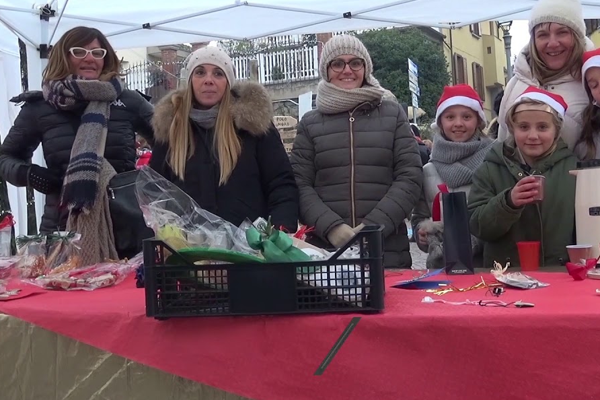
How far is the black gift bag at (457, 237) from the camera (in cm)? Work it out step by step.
Opposite edges: (453, 191), (459, 274)
True span ≈ 22.9 cm
Span in pixels = sqrt((459 - 453)^2 + (274 - 191)^2) = 83 px
Focal length ≈ 640 px
Depth = focal length * true span / span in pixels = 640 * 22.9 / 83 = 176.6 cm
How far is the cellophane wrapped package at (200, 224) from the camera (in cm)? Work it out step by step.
Opposite edges: (137, 176), (257, 256)
True span ≈ 33.1 cm
Span in pixels = sqrt((257 - 137)^2 + (256 - 176)^2) = 144 px
Depth = focal length * true span / span in pixels = 640 * 33.1 / 144 = 147.1 cm
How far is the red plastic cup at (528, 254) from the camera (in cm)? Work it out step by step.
Opposite edges: (528, 241), (528, 271)
True span ≈ 8.5 cm
Span in pixels = 271 - 241 = 30 px
Depth = focal length * true span / span in pixels = 640 * 8.5 / 30 = 181.3 cm
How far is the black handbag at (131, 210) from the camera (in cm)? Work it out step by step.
Opposite edges: (118, 173), (136, 254)
True span ≈ 32.4 cm
Span in pixels = sqrt((136 - 118)^2 + (254 - 173)^2) = 83 px
Depth = focal length * true span / span in pixels = 640 * 32.4 / 83 = 249.8 cm
